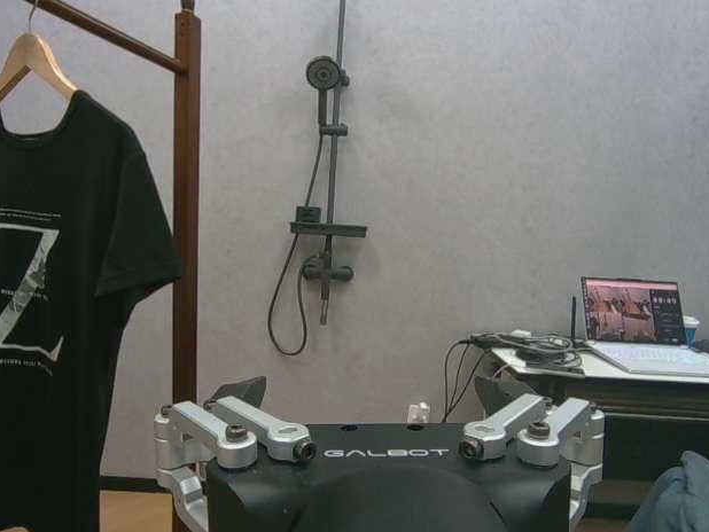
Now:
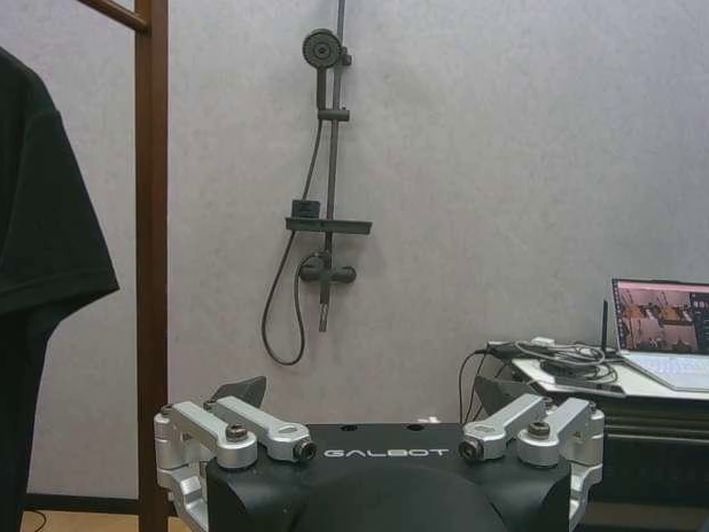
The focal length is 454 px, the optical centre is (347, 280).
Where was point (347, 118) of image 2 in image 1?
[345, 133]
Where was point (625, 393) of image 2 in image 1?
[585, 375]
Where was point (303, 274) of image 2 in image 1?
[305, 273]
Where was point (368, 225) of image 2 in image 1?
[364, 229]
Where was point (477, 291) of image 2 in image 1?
[463, 289]
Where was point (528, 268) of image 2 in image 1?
[508, 268]
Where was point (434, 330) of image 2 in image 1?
[423, 324]
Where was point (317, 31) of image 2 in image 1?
[319, 58]
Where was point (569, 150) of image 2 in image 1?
[544, 162]
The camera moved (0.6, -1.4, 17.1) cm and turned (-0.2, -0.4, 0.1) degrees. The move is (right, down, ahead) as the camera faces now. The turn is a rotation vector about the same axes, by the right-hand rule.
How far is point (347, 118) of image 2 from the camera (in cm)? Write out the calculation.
In image 1: (345, 133)
Lens distortion: small
With the camera's turn undone = (345, 133) rotated by (0.2, 0.4, -0.1) degrees = (348, 131)
Shift in y = 131 - 118 = 13 px
Pixels from centre = 131 - 280 = -149 px
Depth = (focal length · move down - pixels from centre · move ahead) / shift = (454 · (-1.4) - (-149) · 17.1) / 13 = (-635.6 - (-2547.9)) / 13 = 1912.3 / 13 = 147.1 cm
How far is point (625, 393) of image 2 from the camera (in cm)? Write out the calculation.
In image 1: (585, 375)
Lens distortion: small
With the camera's turn undone = (585, 375) rotated by (0.2, 0.4, -0.1) degrees = (589, 373)
Shift in x = 589 - 625 = -36 px
Pixels from centre = 589 - 347 = 242 px
Depth = (focal length · move right - pixels from centre · move ahead) / shift = (454 · 0.6 - 242 · 17.1) / (-36) = (272.4 - 4138.2) / (-36) = -3865.8 / (-36) = 107.4 cm
